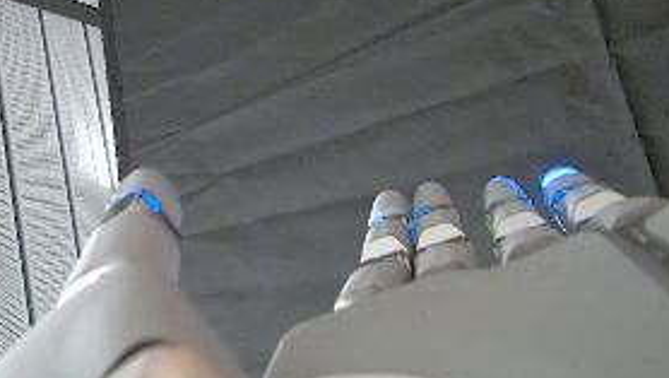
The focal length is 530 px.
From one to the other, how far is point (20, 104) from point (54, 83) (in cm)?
16.7

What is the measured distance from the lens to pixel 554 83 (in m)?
0.62

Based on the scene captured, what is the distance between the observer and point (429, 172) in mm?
690

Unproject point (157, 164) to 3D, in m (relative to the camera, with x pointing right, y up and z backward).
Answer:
(-0.303, 0.040, -0.886)

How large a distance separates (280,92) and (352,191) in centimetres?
17.9

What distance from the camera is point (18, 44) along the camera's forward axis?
1613 millimetres

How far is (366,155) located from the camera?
72.7 cm

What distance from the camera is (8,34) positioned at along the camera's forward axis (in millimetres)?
1590

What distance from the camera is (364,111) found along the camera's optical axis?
2.391 feet

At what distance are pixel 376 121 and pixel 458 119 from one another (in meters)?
0.11

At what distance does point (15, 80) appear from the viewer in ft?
5.18

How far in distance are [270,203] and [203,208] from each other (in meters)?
0.12

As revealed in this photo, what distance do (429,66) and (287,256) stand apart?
31.5cm

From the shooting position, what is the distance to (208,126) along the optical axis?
84.6cm

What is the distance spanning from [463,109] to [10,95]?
4.803 ft

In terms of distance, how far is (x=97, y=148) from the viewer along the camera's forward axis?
1813 millimetres

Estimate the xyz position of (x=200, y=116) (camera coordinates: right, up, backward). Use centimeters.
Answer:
(-22.1, 11.0, -85.3)

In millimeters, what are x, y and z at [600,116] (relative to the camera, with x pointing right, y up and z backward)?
(288, 75, -599)
